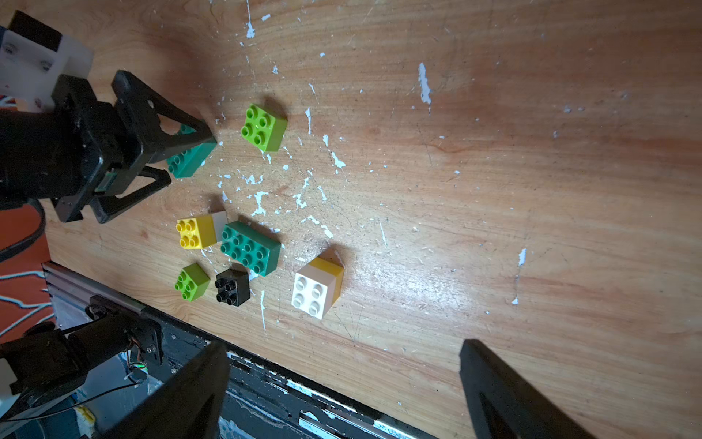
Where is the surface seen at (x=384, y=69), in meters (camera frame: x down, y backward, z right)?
(-0.107, -0.195, 0.032)

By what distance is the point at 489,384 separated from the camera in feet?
0.257

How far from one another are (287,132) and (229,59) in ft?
0.318

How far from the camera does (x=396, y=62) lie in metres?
0.190

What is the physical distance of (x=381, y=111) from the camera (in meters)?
0.201

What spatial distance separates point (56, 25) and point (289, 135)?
43.4 cm

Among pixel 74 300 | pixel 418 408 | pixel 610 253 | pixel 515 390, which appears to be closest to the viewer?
pixel 515 390

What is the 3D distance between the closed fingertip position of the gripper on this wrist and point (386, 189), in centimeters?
14.0

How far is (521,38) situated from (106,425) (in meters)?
0.959

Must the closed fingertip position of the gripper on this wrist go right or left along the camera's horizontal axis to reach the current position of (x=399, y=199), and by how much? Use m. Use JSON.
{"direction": "right", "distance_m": 0.047}

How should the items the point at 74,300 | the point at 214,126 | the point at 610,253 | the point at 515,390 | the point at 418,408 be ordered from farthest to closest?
the point at 74,300 → the point at 214,126 → the point at 418,408 → the point at 610,253 → the point at 515,390

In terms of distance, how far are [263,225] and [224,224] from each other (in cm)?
5.4

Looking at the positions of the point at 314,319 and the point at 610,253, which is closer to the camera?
the point at 610,253

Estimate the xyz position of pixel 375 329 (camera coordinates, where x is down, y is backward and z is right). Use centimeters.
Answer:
(10.5, -23.9, 3.1)

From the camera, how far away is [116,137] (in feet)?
0.617

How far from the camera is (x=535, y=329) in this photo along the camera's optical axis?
18.5 cm

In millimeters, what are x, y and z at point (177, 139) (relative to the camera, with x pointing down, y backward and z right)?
(-64, -227, -153)

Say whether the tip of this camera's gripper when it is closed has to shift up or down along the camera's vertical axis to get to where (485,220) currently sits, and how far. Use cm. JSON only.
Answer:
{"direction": "up", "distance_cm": 4.6}

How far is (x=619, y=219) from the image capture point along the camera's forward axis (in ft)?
0.509

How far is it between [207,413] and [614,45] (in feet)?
0.861

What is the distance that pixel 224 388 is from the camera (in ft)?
0.309

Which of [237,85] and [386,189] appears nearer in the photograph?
[386,189]

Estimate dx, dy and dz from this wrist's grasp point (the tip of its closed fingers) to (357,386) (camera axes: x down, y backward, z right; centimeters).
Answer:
(12.0, -16.6, 1.4)

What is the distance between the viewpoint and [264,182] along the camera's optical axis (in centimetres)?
26.1

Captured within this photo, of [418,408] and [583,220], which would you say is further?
[418,408]

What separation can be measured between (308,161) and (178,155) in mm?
155

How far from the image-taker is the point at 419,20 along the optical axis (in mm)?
179
